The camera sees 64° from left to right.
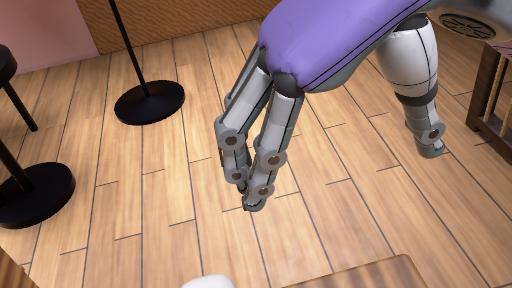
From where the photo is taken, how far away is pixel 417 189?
6.214 ft

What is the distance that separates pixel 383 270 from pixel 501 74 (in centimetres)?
145.6

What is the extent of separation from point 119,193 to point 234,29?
1851mm

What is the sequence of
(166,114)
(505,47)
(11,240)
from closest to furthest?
(505,47) < (11,240) < (166,114)

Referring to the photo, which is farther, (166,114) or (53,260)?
(166,114)

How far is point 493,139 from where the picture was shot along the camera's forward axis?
196.5 centimetres

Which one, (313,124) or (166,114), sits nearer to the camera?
(313,124)

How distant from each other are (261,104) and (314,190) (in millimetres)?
1801

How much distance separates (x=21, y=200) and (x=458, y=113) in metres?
2.387

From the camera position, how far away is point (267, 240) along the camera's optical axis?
5.912 ft

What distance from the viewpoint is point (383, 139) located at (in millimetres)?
2177

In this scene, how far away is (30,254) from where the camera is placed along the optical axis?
1936 mm

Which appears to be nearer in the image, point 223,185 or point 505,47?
point 505,47

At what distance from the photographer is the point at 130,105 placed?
2709mm

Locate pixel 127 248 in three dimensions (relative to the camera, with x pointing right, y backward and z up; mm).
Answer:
(-590, -1880, -480)

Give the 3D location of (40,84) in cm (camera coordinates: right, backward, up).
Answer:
(-168.6, -320.2, 46.6)

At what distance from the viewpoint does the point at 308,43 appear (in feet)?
0.601

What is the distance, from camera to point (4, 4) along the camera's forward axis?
3.042 m

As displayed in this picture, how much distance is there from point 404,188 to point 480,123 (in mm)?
538

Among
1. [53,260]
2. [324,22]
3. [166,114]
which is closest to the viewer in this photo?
[324,22]

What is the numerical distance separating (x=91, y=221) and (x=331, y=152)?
1.270 m

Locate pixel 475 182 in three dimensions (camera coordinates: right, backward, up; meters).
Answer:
(1.006, -1.876, -0.176)

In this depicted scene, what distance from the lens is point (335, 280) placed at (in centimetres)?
77.4
